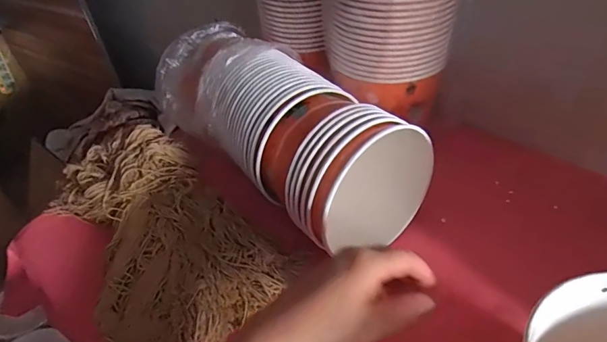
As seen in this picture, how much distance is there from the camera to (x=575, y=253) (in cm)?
43.6

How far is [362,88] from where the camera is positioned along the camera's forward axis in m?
0.558

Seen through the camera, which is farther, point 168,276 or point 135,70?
point 135,70

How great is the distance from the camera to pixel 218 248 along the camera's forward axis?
0.464 meters

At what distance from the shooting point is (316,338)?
280 mm

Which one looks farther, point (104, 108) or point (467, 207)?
point (104, 108)

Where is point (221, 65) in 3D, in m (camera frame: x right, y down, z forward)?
(-0.112, -0.143, 0.555)

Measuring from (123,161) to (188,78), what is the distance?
15.8cm

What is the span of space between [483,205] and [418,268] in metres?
0.270

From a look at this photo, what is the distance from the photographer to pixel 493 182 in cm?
55.0

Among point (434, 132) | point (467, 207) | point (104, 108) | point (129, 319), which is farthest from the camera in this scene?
point (104, 108)

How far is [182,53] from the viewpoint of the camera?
660mm

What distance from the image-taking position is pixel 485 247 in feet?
1.548

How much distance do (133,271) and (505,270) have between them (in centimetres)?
41.4

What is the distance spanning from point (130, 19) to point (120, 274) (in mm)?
1102

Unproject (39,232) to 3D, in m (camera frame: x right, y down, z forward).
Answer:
(-0.370, 0.086, 0.571)

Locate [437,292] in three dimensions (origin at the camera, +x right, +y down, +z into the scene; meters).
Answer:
(0.141, 0.127, 0.428)

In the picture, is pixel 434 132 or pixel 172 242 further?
pixel 434 132

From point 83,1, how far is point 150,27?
7.77 inches

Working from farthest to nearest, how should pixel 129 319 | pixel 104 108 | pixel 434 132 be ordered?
pixel 104 108
pixel 434 132
pixel 129 319

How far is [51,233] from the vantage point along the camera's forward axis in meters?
0.571

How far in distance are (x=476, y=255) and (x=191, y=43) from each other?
52.6 centimetres

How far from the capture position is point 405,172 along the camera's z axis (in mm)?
481
